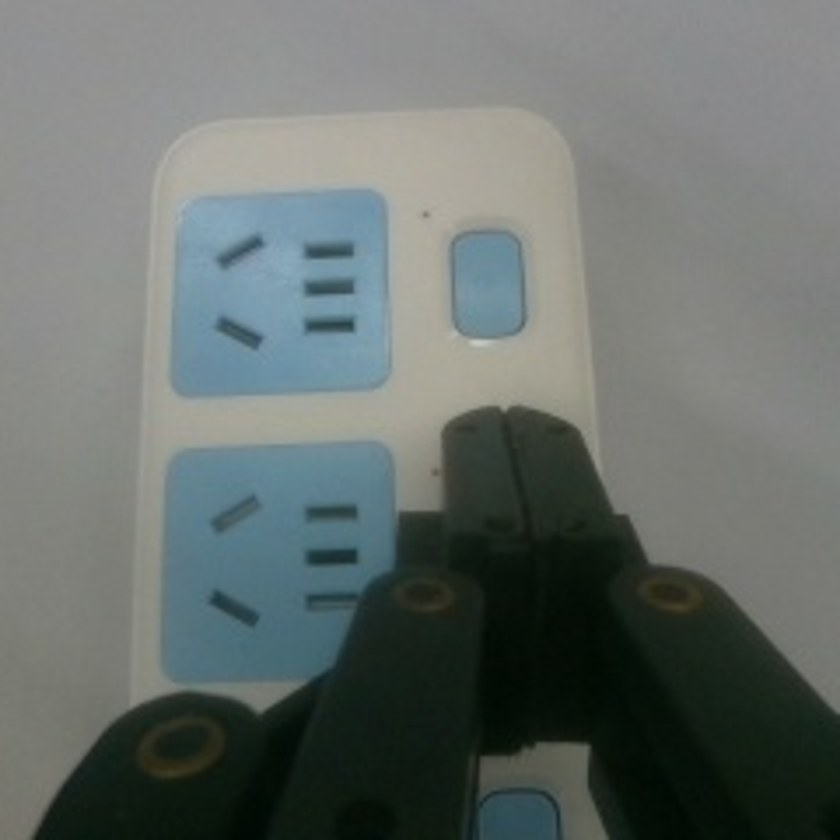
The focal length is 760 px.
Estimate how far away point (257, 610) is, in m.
0.110
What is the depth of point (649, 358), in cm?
14.9
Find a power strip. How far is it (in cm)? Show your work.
Pixel: (369, 292)
Opposite edges: (145, 409), (593, 409)
Apparent span = 593 - 145 = 448 px
Actual span ≈ 6.9 cm
Distance = focal length * actual span / apparent span = 760 * 6.9 / 448 = 11.7 cm
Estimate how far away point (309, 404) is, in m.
0.117
